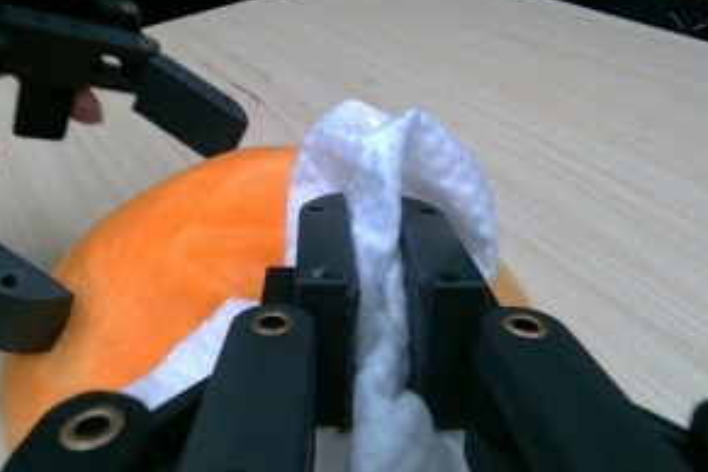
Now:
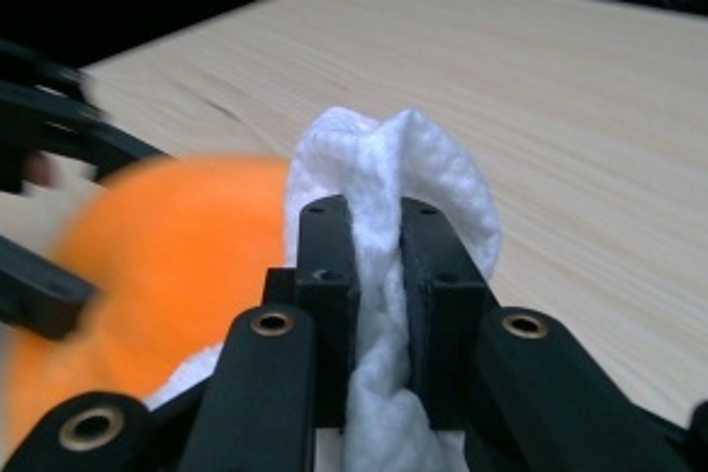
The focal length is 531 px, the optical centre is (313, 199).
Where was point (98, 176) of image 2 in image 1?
moved
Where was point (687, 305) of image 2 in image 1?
out of view
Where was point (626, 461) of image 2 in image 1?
on the gripper
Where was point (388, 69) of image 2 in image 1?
[416, 67]
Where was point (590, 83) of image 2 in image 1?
[619, 101]
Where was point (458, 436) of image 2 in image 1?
on the gripper
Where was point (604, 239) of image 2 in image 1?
[630, 256]
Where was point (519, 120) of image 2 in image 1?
[547, 130]
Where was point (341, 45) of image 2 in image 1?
[370, 39]
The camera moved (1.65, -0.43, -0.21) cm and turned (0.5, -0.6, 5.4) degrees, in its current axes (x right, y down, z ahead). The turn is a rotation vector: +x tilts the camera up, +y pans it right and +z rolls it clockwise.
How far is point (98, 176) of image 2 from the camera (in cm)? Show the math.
In image 1: it moved, so can't triangulate
Estimated depth ≈ 19.6 cm
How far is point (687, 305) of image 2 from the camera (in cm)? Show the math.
In image 1: out of view, so can't triangulate
Estimated depth ≈ 21.2 cm
